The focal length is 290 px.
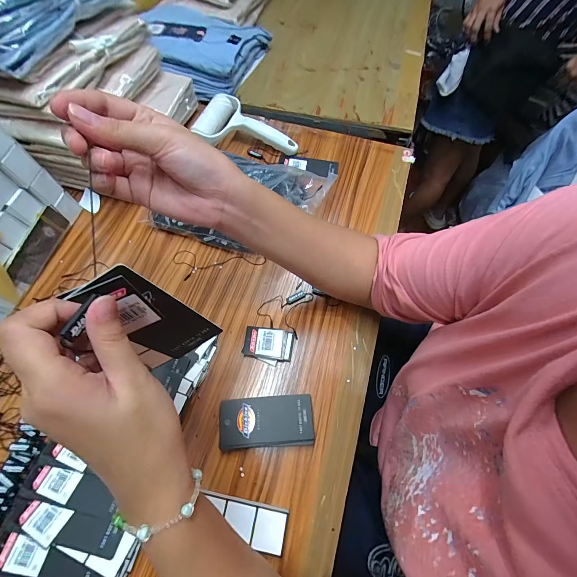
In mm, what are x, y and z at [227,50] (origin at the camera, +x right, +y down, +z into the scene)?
(-120, -468, 567)

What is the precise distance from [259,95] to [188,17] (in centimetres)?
21.1

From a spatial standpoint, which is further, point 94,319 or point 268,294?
point 268,294

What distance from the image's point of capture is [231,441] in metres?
0.33

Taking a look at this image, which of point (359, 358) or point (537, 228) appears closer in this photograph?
point (537, 228)

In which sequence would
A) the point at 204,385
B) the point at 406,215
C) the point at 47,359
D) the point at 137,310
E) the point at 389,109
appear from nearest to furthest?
the point at 47,359 → the point at 137,310 → the point at 204,385 → the point at 389,109 → the point at 406,215

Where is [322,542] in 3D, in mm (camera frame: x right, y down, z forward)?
(36, 266, 302)

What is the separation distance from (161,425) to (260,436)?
0.19 m

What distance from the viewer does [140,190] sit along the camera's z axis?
0.22 metres

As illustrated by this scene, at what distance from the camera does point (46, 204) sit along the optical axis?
42.2 cm

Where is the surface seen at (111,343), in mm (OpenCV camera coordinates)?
(-99, 31, 161)

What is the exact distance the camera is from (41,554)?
275 millimetres

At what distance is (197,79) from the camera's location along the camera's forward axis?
1.821ft

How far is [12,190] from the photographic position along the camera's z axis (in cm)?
38.4

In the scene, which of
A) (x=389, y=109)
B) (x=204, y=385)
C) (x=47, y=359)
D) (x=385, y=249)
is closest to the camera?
(x=47, y=359)

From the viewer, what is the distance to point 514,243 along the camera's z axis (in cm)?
21.1

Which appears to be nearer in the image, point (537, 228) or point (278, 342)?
point (537, 228)

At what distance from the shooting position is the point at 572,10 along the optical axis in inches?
26.21

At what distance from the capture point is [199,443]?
13.48 inches

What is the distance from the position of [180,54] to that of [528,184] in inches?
37.17

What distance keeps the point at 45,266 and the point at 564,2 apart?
120.6 cm

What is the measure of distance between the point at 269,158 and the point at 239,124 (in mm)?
76

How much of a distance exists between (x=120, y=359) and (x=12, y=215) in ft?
1.26
